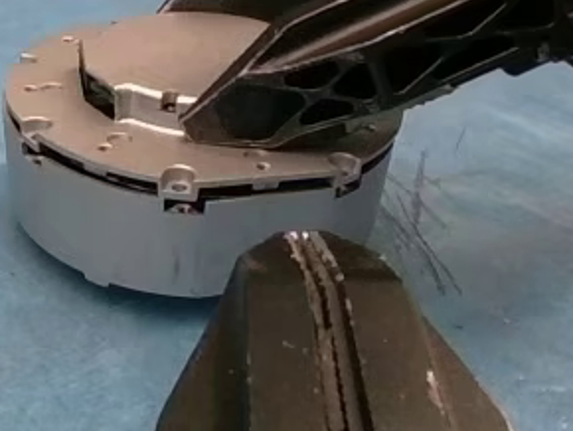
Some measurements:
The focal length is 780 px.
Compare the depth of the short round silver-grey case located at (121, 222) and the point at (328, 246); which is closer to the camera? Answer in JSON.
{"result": "point at (328, 246)"}

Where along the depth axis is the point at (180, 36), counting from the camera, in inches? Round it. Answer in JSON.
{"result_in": 7}

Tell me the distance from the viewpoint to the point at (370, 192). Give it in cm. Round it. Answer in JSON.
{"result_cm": 17}

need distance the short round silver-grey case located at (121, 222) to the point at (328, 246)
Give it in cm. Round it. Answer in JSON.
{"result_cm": 8}

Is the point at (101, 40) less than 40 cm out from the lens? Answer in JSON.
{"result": true}

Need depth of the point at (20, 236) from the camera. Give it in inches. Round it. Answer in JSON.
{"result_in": 7}

